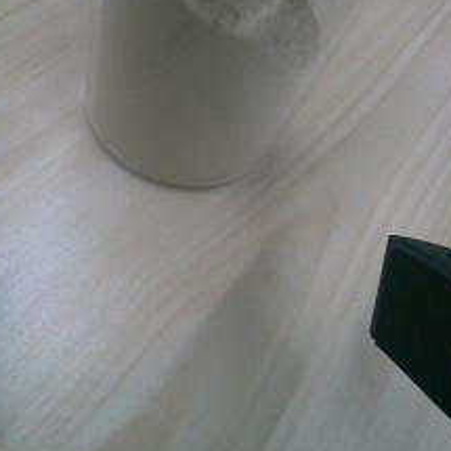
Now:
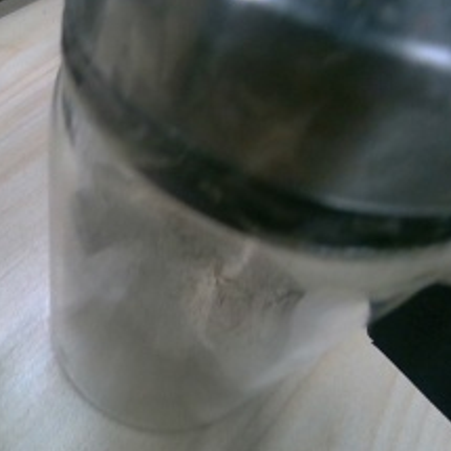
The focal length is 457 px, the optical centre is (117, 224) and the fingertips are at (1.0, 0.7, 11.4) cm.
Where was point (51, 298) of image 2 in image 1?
[87, 89]
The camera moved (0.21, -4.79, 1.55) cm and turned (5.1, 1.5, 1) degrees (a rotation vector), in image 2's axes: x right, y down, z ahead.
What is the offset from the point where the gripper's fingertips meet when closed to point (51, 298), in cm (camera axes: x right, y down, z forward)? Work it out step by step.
Same point in image 1: (87, 89)
Lens distortion: small
With the camera's turn undone = (87, 89) rotated by (-5.1, -1.5, -1) degrees = (74, 133)
Shift in y = 133 - 298 = -165 px
Pixels from centre = 133 - 224 = -91 px
Depth = (focal length · move down - pixels from centre · move ahead) / shift = (457 · (-4.79) - (-91) · 1.55) / (-165) = (-2189.03 - (-141.05)) / (-165) = -2047.98 / (-165) = 12.4 cm
Right of the camera = (x - centre x) · depth / focal length = (51 - 117) · 12.4 / 457 = -1.8 cm
Down from the camera = (y - centre y) · depth / focal length = (298 - 224) · 12.4 / 457 = 2.0 cm
From the fingertips = (right, down, depth) - fingertips = (-1.8, 2.0, 12.4) - (1.0, 0.7, 11.4) = (-2.8, 1.3, 1.0) cm
Is that point where the fingertips would close? maybe
